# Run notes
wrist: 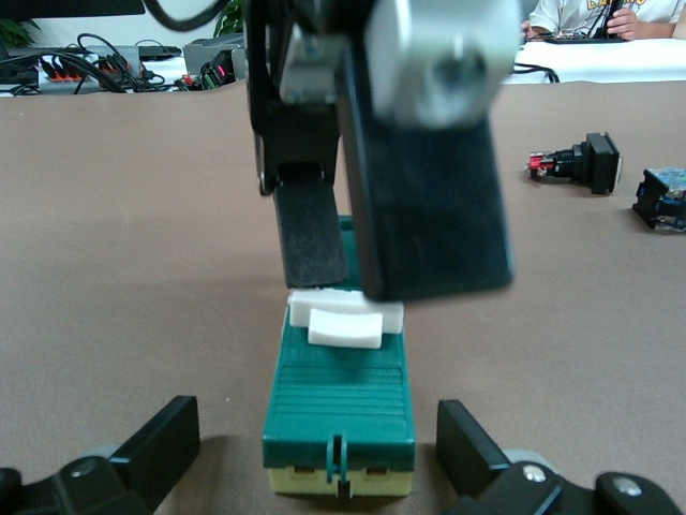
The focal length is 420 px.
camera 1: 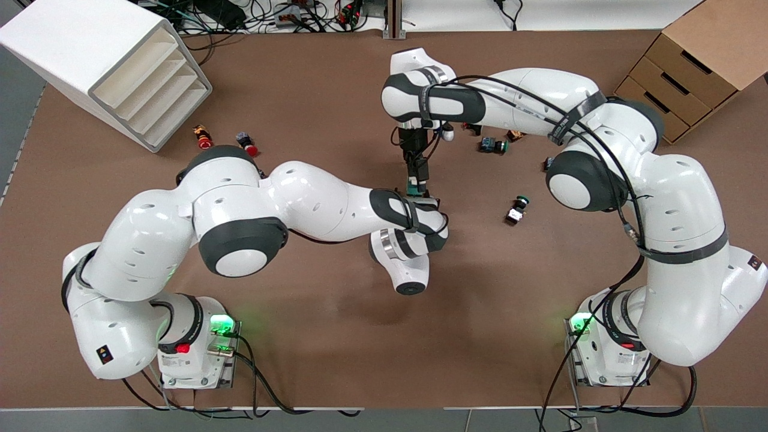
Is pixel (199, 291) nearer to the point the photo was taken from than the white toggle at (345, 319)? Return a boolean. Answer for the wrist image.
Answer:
False
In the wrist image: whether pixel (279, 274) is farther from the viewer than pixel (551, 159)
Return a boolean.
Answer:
False
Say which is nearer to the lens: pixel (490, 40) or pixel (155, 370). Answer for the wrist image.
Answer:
Pixel (490, 40)
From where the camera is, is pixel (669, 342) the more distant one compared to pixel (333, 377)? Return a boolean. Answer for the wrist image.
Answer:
True
